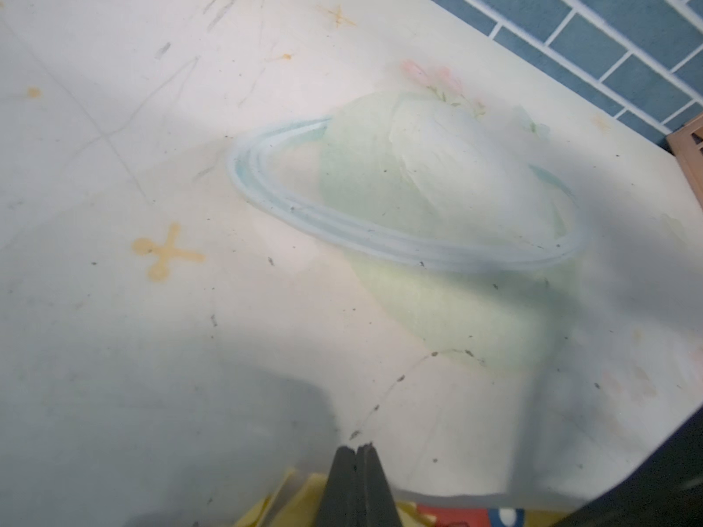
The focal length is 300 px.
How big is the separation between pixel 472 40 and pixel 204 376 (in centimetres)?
36.9

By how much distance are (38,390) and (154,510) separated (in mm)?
47

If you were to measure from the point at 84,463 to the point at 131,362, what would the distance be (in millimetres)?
27

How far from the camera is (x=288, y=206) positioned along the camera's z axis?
0.142 metres

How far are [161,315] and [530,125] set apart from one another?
32.1 cm

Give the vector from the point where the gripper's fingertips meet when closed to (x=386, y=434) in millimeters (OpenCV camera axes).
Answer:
(12, 9, 20)

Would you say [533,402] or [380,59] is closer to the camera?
[533,402]

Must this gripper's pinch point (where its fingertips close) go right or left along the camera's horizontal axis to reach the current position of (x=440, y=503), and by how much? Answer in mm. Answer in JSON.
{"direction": "right", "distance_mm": 33}

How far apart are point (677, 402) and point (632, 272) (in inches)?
3.69

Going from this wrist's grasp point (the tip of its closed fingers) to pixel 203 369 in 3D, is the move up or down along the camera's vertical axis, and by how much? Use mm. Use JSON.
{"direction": "up", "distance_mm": 20}

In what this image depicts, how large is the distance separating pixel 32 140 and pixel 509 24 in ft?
1.408

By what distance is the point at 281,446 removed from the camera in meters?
0.100

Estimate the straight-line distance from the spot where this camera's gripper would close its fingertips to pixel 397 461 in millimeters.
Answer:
29

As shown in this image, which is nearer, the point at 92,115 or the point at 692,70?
the point at 92,115

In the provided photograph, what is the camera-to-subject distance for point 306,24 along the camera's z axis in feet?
0.687

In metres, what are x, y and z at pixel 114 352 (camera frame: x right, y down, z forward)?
(-0.076, 0.027, 0.095)

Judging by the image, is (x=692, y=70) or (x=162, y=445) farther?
(x=692, y=70)

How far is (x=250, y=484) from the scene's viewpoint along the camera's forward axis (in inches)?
3.63

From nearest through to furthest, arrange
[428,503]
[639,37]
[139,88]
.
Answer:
[428,503], [139,88], [639,37]

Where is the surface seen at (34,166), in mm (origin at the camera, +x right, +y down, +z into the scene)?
(-115, -33, 110)

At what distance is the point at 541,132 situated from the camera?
281mm

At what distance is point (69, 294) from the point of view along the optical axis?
9.8 centimetres

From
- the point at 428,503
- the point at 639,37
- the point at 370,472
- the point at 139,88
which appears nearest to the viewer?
the point at 370,472

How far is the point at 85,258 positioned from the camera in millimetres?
104

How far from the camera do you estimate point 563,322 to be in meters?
0.179

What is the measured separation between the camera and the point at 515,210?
21.0 centimetres

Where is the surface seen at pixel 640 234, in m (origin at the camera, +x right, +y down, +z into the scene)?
(0.270, -0.025, 0.271)
